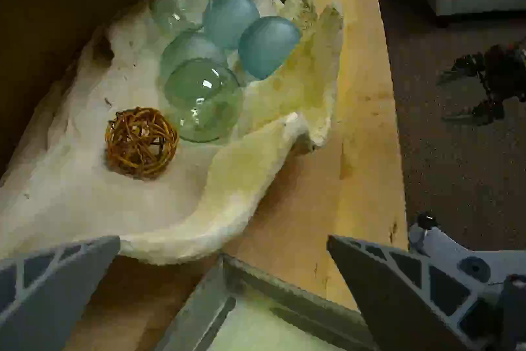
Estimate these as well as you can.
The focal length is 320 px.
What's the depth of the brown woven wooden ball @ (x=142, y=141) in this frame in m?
Its depth is about 0.335 meters.
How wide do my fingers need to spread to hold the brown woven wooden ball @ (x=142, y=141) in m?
Just about 0.078 meters.
